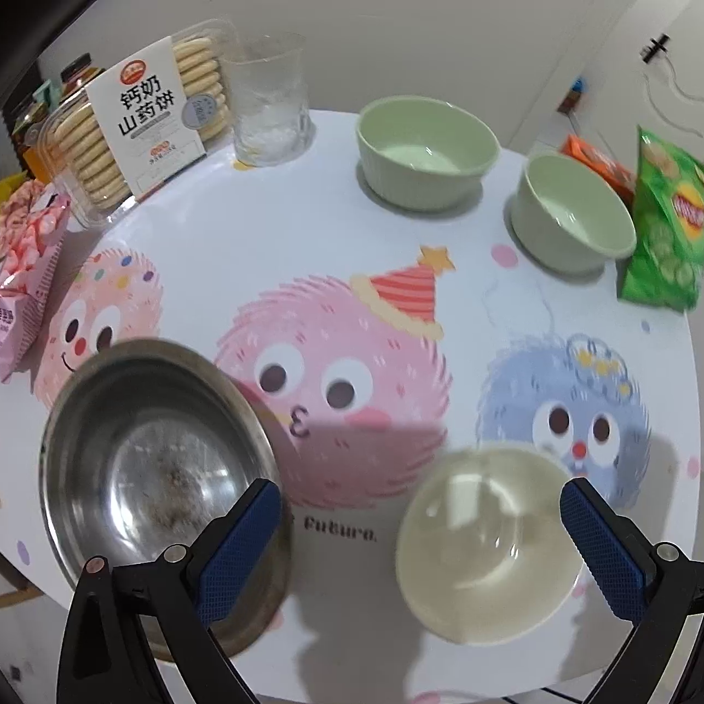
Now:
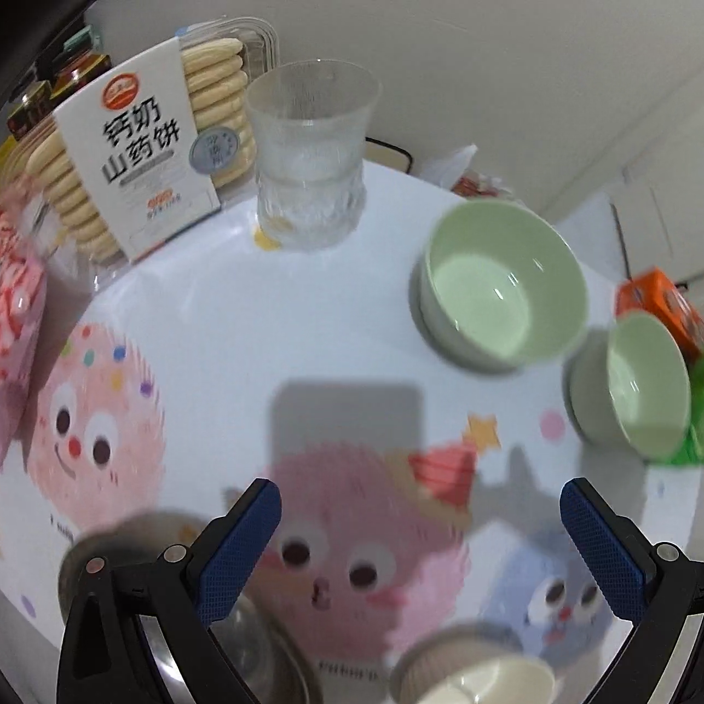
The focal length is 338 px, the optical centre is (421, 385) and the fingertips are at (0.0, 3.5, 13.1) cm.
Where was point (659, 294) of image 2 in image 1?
[578, 150]
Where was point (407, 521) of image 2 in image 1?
[378, 335]
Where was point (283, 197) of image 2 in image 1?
[253, 124]
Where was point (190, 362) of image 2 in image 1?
[185, 248]
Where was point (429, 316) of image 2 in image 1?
[372, 179]
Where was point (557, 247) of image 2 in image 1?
[465, 119]
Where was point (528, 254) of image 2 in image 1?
[444, 131]
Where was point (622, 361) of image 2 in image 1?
[555, 204]
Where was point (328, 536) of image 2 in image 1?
[303, 356]
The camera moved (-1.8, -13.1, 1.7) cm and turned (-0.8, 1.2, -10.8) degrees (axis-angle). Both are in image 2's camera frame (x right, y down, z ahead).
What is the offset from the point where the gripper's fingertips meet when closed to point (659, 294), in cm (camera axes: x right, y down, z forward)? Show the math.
In image 1: (578, 150)
Lens distortion: too large to triangulate
Depth by eye ≈ 24.1 cm
Right of the camera ≈ 21.4 cm
Down from the camera ≈ -8.2 cm
Offset = (right, down, depth) - fingertips = (21.4, -8.2, 24.1) - (0.0, 3.5, 13.1) = (21.4, -11.7, 11.0) cm
Between the fingers? no
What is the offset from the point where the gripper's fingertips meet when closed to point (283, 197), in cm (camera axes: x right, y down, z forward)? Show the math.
In image 1: (253, 124)
Lens distortion: too large to triangulate
Depth by eye ≈ 16.5 cm
Right of the camera ≈ -8.1 cm
Down from the camera ≈ -11.1 cm
Offset = (right, down, depth) - fingertips = (-8.1, -11.1, 16.5) - (0.0, 3.5, 13.1) = (-8.1, -14.6, 3.4) cm
Between the fingers? no
